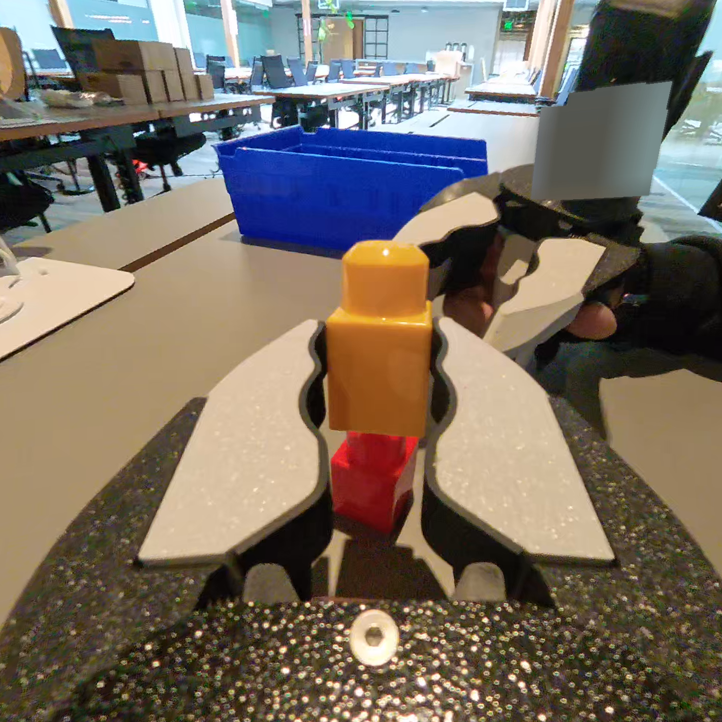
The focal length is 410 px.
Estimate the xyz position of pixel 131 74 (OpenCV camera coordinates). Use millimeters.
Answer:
(-1224, -1531, 2239)

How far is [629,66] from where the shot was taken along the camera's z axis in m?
0.174

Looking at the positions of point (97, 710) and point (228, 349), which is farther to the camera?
point (228, 349)

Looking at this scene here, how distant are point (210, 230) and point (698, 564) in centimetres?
60.1

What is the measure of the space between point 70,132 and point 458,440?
2.281 meters

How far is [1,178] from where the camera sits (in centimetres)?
193.6

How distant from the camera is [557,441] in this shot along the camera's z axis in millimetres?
82

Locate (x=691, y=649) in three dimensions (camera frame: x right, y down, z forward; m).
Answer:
(0.043, 0.037, 0.051)

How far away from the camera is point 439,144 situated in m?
0.571

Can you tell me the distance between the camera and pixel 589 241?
0.639 feet

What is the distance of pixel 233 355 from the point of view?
0.313 meters

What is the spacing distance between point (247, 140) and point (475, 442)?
1.776 ft

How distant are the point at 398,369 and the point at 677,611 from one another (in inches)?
3.29

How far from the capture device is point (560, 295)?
0.166 m

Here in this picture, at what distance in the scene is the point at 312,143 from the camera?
617 millimetres

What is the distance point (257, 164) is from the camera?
452 mm

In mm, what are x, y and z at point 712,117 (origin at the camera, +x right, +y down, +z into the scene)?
(3154, -2189, 3542)

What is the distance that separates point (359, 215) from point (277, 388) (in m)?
0.387

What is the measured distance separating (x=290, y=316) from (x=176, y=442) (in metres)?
0.284
